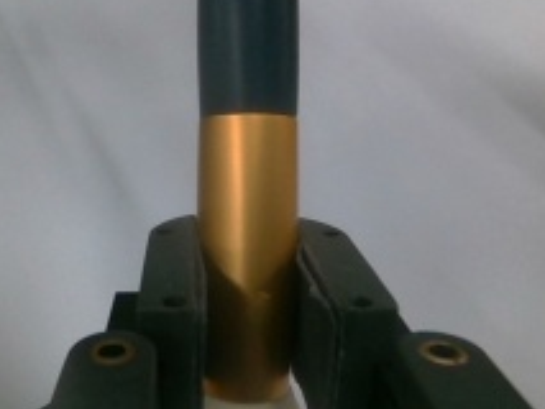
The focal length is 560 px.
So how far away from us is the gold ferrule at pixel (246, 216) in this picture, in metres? 0.076 metres
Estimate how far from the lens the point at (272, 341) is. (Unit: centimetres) 7.9 centimetres
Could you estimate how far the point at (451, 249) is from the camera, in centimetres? 21.8 centimetres
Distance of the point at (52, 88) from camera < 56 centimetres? yes
